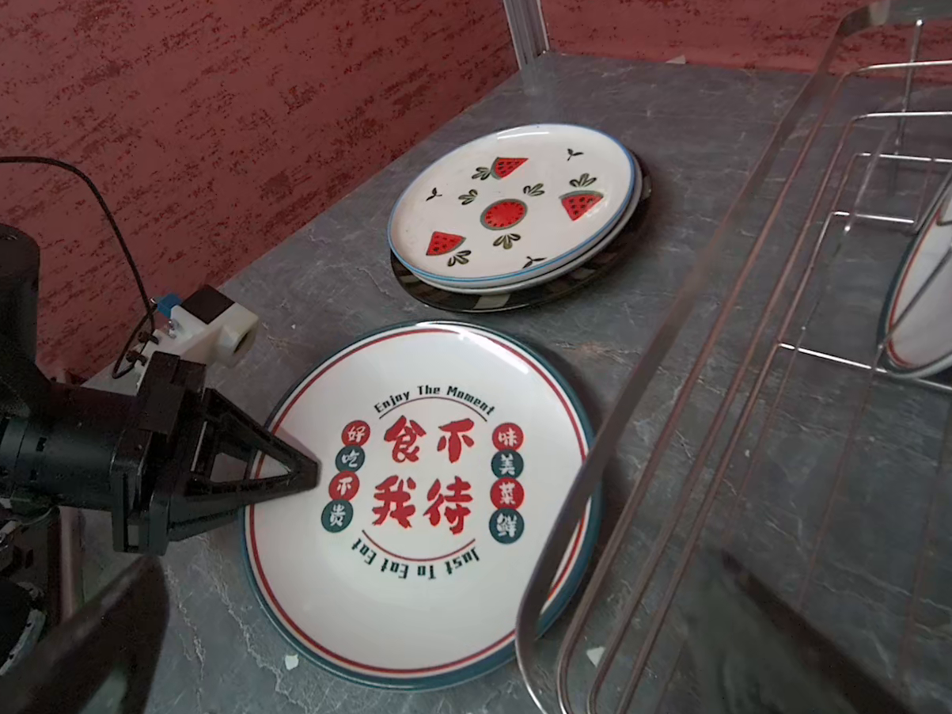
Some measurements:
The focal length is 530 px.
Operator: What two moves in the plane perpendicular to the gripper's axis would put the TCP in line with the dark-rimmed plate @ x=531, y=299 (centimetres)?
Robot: right 8.2, down 9.1
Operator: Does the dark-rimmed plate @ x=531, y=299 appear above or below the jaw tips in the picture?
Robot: above
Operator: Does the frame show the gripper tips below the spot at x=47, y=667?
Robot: no
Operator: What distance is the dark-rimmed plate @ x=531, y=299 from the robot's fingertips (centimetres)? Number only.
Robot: 29.6
